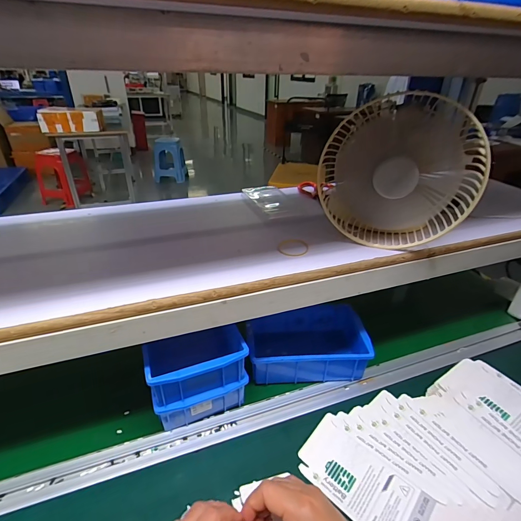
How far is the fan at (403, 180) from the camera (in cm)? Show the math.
Edge pixels: (317, 169), (491, 169)
Actual size ≈ 24.3 cm
Apparent size = 491 − 317 = 174 px
Focal length ≈ 320 px
Depth = focal length × actual size / apparent size = 320 × 24.3 / 174 = 44.7 cm
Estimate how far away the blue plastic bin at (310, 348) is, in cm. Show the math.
Edge pixels: (248, 347), (371, 340)
Actual size ≈ 21.8 cm
Apparent size = √((371 − 248)² + (347 − 340)²) = 123 px
Depth = focal length × actual size / apparent size = 320 × 21.8 / 123 = 56.7 cm
